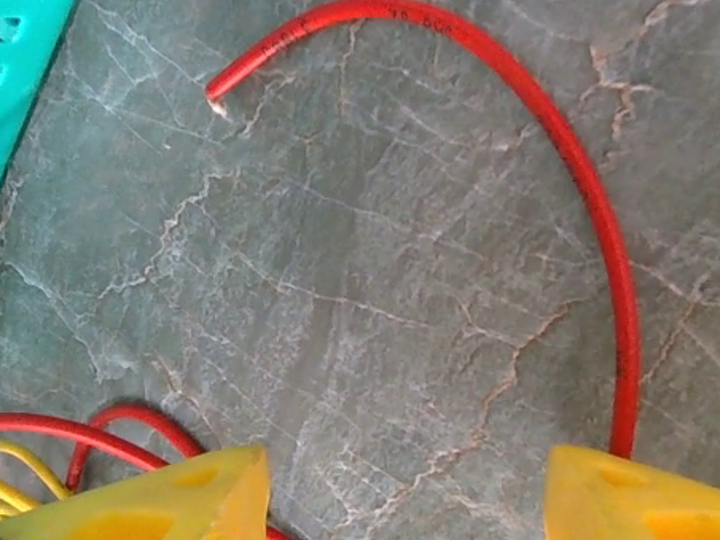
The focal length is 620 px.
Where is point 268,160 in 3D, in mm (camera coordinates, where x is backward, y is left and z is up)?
(-115, 17, 20)

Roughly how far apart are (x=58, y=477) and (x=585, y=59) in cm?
16.7

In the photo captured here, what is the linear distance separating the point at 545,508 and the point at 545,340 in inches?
1.00

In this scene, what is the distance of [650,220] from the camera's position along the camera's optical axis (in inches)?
3.35

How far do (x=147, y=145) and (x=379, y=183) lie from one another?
0.053 m

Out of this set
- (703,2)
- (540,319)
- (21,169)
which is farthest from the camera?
(21,169)

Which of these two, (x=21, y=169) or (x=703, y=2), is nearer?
(x=703, y=2)

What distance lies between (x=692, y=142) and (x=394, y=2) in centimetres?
4.9

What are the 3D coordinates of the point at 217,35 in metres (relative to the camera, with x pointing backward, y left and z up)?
(-0.113, 0.026, 0.043)

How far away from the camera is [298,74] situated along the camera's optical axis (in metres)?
0.107

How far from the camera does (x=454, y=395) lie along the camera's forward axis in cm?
10.8

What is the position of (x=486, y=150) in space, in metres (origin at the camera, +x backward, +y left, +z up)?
(-0.094, -0.020, 0.018)

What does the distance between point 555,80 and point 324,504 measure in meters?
0.093

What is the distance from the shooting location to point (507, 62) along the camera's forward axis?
89 millimetres

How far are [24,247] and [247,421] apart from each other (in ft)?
0.237

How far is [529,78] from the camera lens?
0.288ft

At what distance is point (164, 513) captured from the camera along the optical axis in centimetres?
7.3

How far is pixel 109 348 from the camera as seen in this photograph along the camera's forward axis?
0.150m

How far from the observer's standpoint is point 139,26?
121mm

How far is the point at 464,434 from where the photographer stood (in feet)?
0.358

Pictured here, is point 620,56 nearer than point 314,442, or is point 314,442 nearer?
point 620,56

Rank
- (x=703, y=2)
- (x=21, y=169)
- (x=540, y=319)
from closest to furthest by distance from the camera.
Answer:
(x=703, y=2), (x=540, y=319), (x=21, y=169)

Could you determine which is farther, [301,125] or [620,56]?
[301,125]
